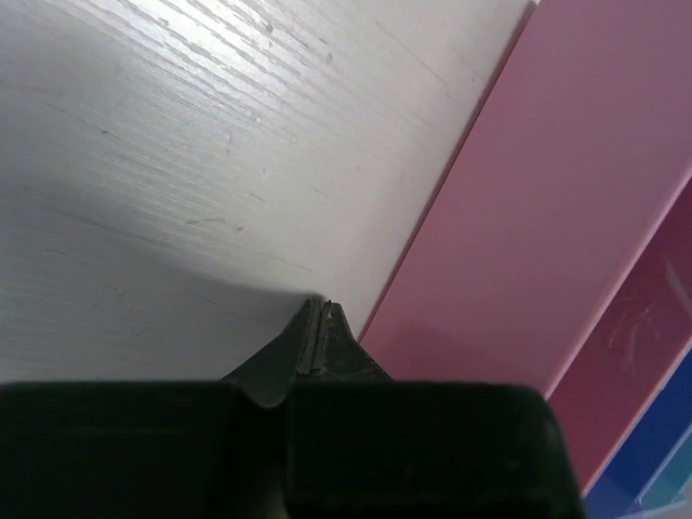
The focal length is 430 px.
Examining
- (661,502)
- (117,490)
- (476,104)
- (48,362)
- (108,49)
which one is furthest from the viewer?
(661,502)

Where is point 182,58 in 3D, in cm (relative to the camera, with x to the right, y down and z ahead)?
(-3.8, -5.0, 10.3)

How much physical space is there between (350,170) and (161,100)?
59mm

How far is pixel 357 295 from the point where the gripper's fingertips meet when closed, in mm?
18

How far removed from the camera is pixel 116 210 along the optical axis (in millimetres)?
110

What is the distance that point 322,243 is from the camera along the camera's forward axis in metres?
0.144

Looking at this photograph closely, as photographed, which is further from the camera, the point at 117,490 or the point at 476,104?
the point at 476,104

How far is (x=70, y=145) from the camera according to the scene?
99 millimetres

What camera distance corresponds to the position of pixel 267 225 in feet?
0.432

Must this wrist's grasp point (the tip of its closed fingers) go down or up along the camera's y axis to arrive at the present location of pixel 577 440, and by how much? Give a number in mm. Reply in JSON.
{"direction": "down", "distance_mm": 51}

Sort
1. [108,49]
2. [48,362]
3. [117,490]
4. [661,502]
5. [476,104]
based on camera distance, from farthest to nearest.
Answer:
[661,502] > [476,104] > [48,362] > [108,49] > [117,490]

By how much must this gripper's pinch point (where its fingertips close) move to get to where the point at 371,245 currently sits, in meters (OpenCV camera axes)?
(0.018, -0.023, 0.005)

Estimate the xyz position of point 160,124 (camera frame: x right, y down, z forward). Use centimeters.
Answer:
(-4.5, -3.5, 10.7)

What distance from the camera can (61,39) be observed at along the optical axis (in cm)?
9.1

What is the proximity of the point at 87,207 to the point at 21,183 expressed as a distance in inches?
0.56

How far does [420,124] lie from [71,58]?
10.1 centimetres

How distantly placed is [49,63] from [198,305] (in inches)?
2.83

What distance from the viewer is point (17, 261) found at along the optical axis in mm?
103

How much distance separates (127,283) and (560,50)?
0.146 metres

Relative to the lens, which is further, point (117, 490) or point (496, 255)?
point (496, 255)

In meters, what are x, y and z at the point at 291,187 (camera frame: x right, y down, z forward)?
(-0.014, -0.023, 0.130)

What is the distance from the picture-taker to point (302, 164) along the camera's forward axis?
0.424 ft

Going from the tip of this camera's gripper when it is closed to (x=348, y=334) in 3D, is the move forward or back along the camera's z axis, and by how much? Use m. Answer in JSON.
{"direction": "back", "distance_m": 0.040}

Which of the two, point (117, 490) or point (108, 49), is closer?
point (117, 490)

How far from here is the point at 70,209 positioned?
4.11 inches

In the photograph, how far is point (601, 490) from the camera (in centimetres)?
19.6

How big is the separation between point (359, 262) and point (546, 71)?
8.5cm
